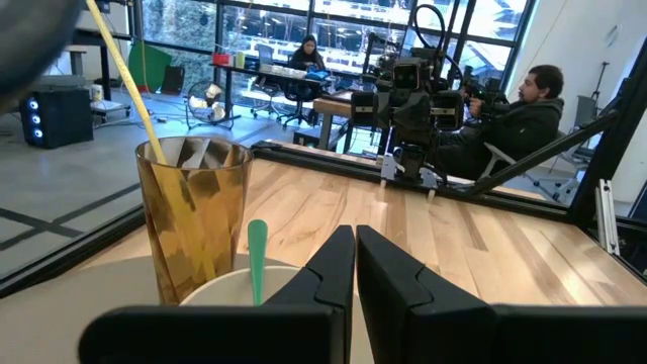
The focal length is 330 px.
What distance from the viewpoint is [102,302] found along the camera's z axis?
0.324 metres

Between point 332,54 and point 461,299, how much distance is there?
14.466 feet

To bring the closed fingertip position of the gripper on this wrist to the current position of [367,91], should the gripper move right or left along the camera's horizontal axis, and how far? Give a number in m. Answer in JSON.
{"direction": "right", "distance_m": 0.065}

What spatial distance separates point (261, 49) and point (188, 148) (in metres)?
4.358

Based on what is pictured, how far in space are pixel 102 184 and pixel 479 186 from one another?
2620 mm

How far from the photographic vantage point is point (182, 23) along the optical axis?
167.95 inches

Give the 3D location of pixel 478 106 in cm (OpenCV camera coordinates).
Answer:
(99.6, -51.0, 211.8)

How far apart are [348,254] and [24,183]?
301.8cm

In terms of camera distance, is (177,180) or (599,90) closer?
(177,180)

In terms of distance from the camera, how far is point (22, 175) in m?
2.352

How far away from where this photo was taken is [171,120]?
3.935 meters

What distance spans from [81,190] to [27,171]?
0.529 meters

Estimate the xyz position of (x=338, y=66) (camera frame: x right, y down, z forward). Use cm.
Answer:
(15.9, -151.0, 415.6)

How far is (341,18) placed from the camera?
4013 millimetres

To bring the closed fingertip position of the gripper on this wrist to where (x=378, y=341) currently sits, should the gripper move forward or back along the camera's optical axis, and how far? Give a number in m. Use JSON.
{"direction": "back", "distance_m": 0.031}

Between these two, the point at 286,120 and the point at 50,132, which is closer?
the point at 50,132

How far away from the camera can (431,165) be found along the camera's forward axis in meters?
0.746

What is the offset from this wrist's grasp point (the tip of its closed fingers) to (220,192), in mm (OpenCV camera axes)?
(-93, -13, 148)

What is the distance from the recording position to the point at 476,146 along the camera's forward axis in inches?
83.89

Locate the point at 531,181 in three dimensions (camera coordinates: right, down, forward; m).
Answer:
(2.164, -0.037, 3.418)

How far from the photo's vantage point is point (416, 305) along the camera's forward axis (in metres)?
0.058

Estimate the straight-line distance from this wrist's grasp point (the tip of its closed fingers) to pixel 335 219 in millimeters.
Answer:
448

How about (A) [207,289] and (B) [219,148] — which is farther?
(B) [219,148]

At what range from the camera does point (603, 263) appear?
54.9cm

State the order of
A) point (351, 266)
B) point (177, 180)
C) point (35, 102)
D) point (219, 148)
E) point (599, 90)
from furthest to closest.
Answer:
point (599, 90)
point (35, 102)
point (219, 148)
point (177, 180)
point (351, 266)

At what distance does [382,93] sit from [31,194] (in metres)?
2.571

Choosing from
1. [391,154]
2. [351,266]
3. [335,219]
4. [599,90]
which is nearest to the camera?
[351,266]
